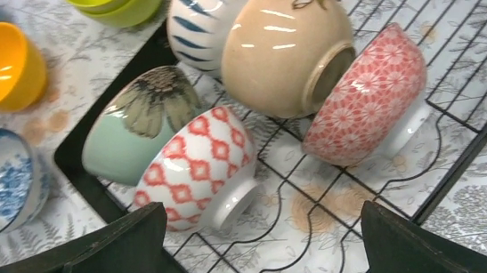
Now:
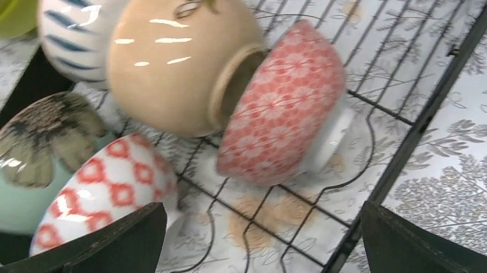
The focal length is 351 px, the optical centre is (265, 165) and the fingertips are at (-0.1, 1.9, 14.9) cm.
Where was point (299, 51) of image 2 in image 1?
[395, 43]
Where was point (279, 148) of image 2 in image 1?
[367, 123]
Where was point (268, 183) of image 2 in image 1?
[347, 160]
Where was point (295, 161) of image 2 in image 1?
[377, 138]
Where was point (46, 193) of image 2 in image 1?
[152, 144]
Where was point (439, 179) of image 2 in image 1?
out of view
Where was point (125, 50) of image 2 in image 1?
[242, 33]
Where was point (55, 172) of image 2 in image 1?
[162, 127]
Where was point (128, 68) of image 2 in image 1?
[241, 49]
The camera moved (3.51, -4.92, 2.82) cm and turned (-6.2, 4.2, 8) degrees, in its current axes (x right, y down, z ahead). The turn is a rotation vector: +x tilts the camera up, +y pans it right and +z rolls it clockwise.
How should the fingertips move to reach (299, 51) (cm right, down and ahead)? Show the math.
In image 1: (395, 43)
Lens distortion: small
Corrected for the turn = (395, 43) rotated by (6.2, -4.2, -8) degrees = (351, -14)
Parallax in y = -14 - 51 = -65 px
Pixels from centre = -14 - 165 = -179 px
Depth = (focal length * move down - pixels from centre * move ahead) / parallax = (351 * (-4.92) - (-179) * 2.82) / (-65) = (-1726.92 - (-504.78)) / (-65) = -1222.14 / (-65) = 18.8 cm
Right of the camera = (x - centre x) * depth / focal length = (299 - 265) * 18.8 / 351 = 1.8 cm
Down from the camera = (y - centre y) * depth / focal length = (51 - 165) * 18.8 / 351 = -6.1 cm
Offset = (right, down, depth) - fingertips = (1.8, -6.1, 18.8) - (-0.1, 1.9, 14.9) = (1.9, -8.0, 3.9) cm
If I closed now, would that point be between the fingertips? no
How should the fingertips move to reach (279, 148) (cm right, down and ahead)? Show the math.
In image 1: (367, 123)
Lens distortion: small
Corrected for the turn = (367, 123) rotated by (6.2, -4.2, -8) degrees = (332, 73)
Parallax in y = 73 - 148 = -75 px
Pixels from centre = 73 - 165 = -92 px
Depth = (focal length * move down - pixels from centre * move ahead) / parallax = (351 * (-4.92) - (-92) * 2.82) / (-75) = (-1726.92 - (-259.44)) / (-75) = -1467.48 / (-75) = 19.6 cm
Right of the camera = (x - centre x) * depth / focal length = (279 - 265) * 19.6 / 351 = 0.8 cm
Down from the camera = (y - centre y) * depth / focal length = (148 - 165) * 19.6 / 351 = -0.9 cm
Offset = (right, down, depth) - fingertips = (0.8, -0.9, 19.6) - (-0.1, 1.9, 14.9) = (0.9, -2.8, 4.7) cm
If I closed now, would that point be between the fingertips? no
